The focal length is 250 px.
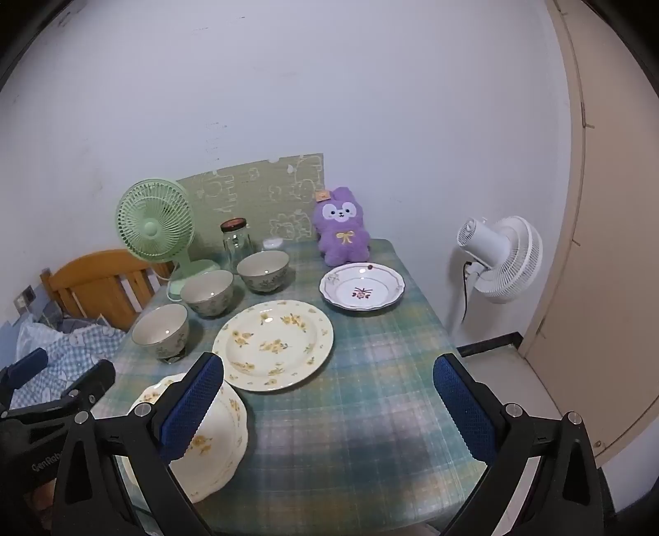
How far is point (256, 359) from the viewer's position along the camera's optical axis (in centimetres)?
39.8

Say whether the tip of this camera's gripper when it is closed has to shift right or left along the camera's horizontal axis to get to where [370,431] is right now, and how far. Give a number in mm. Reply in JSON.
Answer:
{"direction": "right", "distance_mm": 54}

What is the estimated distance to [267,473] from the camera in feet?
0.783

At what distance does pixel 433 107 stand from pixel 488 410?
80.8 cm

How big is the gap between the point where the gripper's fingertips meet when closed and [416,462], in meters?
0.232

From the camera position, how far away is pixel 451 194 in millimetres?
727

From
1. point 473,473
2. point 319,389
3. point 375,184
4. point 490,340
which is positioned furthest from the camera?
point 490,340

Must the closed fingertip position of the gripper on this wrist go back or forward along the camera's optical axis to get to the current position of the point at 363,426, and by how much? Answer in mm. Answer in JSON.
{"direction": "forward", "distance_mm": 162}

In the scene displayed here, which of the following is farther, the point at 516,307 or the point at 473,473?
the point at 516,307

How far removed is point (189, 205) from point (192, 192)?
0.216 meters

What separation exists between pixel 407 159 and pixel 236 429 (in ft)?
2.516

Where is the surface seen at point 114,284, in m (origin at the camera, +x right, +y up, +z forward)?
(-0.864, -0.007, 0.759)

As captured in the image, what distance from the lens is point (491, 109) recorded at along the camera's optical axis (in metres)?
0.563

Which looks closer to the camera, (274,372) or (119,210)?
(274,372)

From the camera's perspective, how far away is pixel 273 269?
1.959 ft

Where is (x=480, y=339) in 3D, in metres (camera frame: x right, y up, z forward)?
(0.797, -0.299, 1.129)

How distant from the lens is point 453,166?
0.679 meters

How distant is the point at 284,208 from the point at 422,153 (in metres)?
0.451

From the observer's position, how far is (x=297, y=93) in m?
0.549

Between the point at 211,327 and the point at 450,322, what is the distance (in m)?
0.954

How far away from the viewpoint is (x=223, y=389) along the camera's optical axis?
31.9 cm

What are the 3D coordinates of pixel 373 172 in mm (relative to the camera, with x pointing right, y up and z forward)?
(133, 322, 684)

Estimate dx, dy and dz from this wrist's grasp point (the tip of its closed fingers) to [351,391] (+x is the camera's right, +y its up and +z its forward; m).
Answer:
(0.032, -0.119, 0.211)

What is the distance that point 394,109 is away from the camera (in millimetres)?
585

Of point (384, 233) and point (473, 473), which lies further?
point (384, 233)

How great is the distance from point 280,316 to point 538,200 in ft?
3.502

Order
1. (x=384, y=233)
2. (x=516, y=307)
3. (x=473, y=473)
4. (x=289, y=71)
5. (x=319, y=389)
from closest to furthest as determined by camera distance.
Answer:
(x=473, y=473) → (x=319, y=389) → (x=289, y=71) → (x=384, y=233) → (x=516, y=307)
